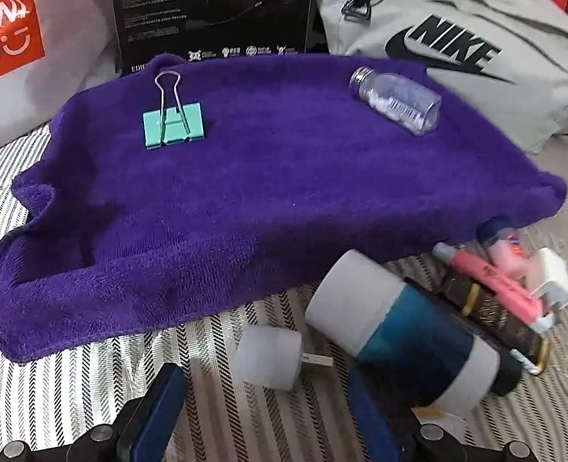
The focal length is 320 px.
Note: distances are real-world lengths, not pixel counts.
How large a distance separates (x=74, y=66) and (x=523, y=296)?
1.320ft

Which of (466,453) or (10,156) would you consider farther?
(10,156)

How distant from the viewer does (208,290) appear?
11.9cm

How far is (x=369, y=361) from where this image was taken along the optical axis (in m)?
0.105

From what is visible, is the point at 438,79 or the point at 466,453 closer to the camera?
the point at 466,453

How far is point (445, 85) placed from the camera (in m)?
0.292

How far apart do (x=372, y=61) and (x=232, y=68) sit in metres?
0.137

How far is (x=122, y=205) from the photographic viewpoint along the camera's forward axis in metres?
0.169

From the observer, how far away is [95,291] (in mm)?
100

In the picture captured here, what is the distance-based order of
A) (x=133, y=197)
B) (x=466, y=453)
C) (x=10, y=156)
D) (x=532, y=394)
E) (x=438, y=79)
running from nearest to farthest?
(x=466, y=453)
(x=532, y=394)
(x=133, y=197)
(x=10, y=156)
(x=438, y=79)

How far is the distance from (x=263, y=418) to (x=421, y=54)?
355 mm

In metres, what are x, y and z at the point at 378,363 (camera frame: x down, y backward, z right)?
(0.045, -0.102, 0.034)

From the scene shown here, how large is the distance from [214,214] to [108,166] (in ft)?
0.307

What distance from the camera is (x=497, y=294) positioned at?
0.143m

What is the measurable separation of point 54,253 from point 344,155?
0.596 ft

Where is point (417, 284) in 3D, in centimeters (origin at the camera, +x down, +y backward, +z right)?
(2.4, -14.4, 6.5)

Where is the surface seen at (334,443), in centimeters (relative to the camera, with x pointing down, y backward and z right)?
(7.9, -10.0, 2.0)

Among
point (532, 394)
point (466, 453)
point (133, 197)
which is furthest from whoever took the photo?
point (133, 197)

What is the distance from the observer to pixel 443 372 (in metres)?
0.092

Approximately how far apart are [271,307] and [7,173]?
265 millimetres

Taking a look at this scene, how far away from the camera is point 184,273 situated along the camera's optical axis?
110 millimetres

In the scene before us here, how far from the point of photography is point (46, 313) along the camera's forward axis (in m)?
0.097

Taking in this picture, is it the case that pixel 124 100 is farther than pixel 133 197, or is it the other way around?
pixel 124 100
